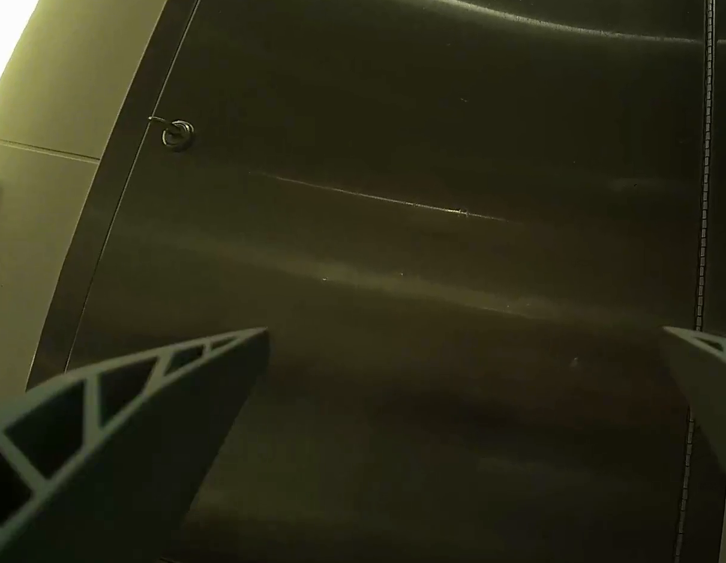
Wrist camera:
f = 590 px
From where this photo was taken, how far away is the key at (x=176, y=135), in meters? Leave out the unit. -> 0.41
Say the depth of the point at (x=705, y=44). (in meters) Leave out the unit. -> 0.37
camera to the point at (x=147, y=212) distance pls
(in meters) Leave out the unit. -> 0.40
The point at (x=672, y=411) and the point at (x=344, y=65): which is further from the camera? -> point at (x=344, y=65)
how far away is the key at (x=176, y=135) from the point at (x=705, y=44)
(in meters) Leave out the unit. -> 0.39
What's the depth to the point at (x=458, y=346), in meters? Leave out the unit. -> 0.36
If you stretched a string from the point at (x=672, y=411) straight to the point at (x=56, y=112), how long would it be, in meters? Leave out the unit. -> 0.47
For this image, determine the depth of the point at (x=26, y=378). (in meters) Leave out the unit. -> 0.40
